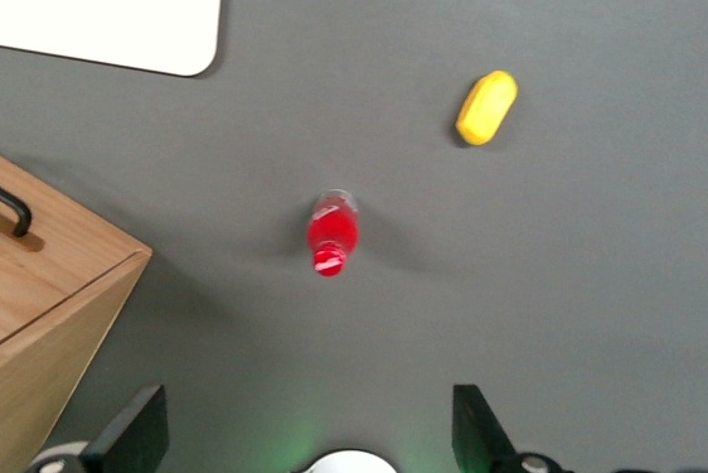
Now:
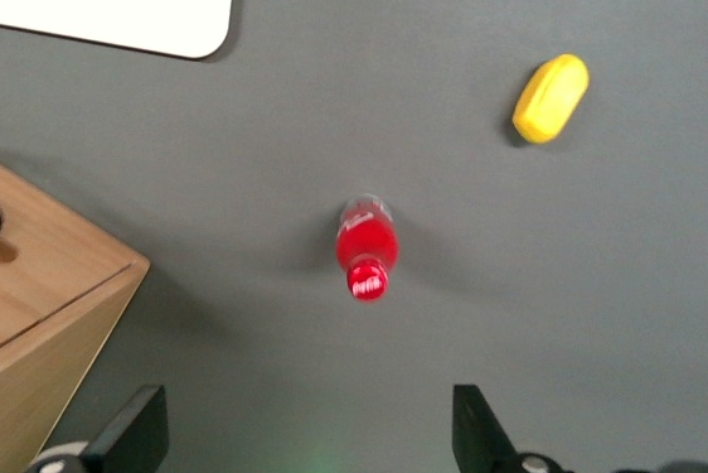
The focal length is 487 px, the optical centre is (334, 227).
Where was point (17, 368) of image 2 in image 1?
[52, 334]
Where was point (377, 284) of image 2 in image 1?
[334, 264]
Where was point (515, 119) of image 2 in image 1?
[458, 125]
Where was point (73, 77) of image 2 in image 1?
[82, 92]
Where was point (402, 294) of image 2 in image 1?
[366, 273]
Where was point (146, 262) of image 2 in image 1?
[149, 250]
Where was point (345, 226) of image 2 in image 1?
[314, 217]
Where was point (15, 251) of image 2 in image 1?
[42, 242]
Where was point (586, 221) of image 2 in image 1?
[522, 209]
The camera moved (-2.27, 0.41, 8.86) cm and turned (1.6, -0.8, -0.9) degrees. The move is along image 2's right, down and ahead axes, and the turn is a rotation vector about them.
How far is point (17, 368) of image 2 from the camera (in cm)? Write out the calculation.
In image 1: (52, 334)
Lens distortion: small
Corrected for the turn = (52, 334) rotated by (-1.6, 0.8, 0.9) degrees = (57, 343)
Shift in x = 57 - 17 = 40 px
Pixels from centre = 57 - 334 = -277 px
Depth = (focal length * move right - pixels from centre * move ahead) / shift = (487 * (-2.27) - (-277) * 8.86) / 40 = (-1105.49 - (-2454.22)) / 40 = 1348.73 / 40 = 33.7 cm
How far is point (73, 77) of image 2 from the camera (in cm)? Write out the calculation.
In image 1: (82, 92)
Lens distortion: small
Corrected for the turn = (82, 92) rotated by (-1.6, 0.8, 0.9) degrees = (94, 104)
Shift in y = 104 - 77 = 27 px
Pixels from centre = 104 - 227 = -123 px
Depth = (focal length * move down - pixels from centre * move ahead) / shift = (487 * 0.41 - (-123) * 8.86) / 27 = (199.67 - (-1089.78)) / 27 = 1289.45 / 27 = 47.8 cm
